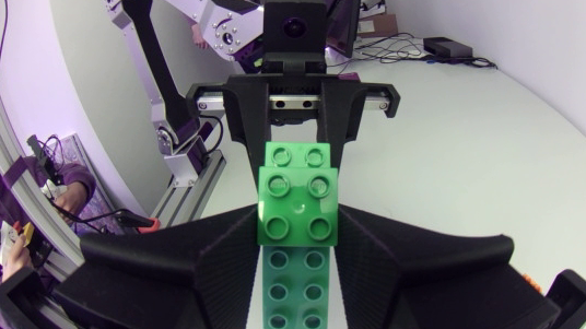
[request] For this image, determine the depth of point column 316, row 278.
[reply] 10.2 centimetres
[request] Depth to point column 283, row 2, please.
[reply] 16.5 centimetres
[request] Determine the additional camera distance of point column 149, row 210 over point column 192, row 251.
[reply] 130.9 centimetres
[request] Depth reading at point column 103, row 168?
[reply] 113.7 centimetres
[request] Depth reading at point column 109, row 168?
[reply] 113.0 centimetres
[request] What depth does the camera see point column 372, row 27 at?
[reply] 187.2 centimetres
